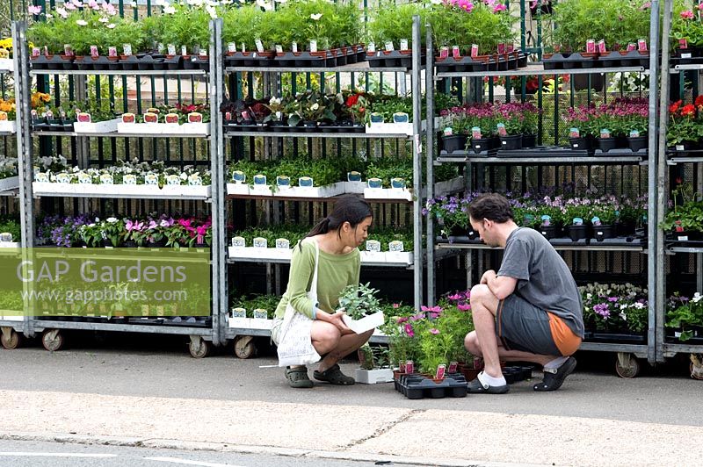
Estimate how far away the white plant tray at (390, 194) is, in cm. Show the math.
Endpoints: (363, 193), (412, 194)
Physical size ≈ 38.6 cm
Size in pixels = sqrt((412 - 363)^2 + (194 - 193)^2) = 49 px
Focal length ≈ 1820 px
Distance = focal length * physical size / size in pixels = 1820 * 38.6 / 49 = 1433.7 cm
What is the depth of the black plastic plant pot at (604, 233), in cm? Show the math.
Endpoints: (593, 232), (613, 232)
Physical size ≈ 15.4 cm
Size in pixels = 613 - 593 = 20 px
Distance = focal length * physical size / size in pixels = 1820 * 15.4 / 20 = 1401.4 cm
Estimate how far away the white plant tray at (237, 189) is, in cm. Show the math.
Endpoints: (226, 188), (249, 189)
Physical size ≈ 19.0 cm
Size in pixels = sqrt((249 - 226)^2 + (189 - 188)^2) = 23 px
Distance = focal length * physical size / size in pixels = 1820 * 19.0 / 23 = 1503.5 cm
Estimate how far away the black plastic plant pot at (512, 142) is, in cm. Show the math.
Endpoints: (500, 142), (522, 142)
Physical size ≈ 16.9 cm
Size in pixels = 522 - 500 = 22 px
Distance = focal length * physical size / size in pixels = 1820 * 16.9 / 22 = 1398.1 cm
